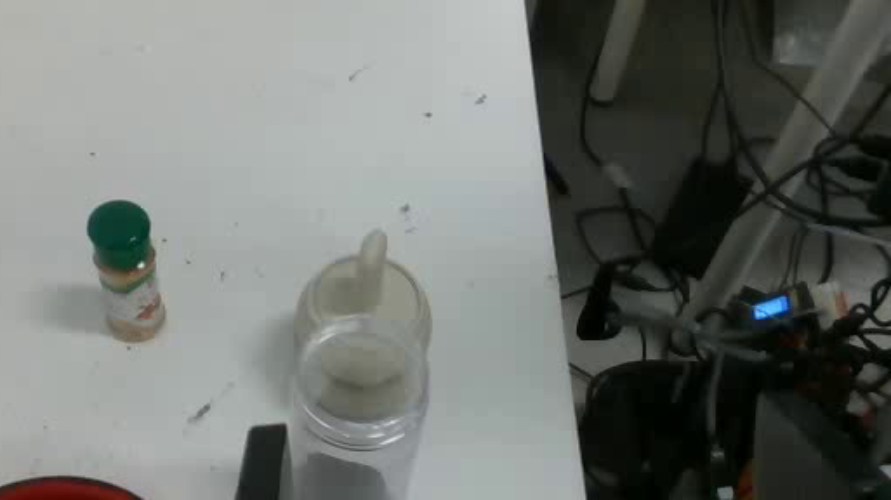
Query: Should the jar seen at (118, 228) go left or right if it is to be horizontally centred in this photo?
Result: right
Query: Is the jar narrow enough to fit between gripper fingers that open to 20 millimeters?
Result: no
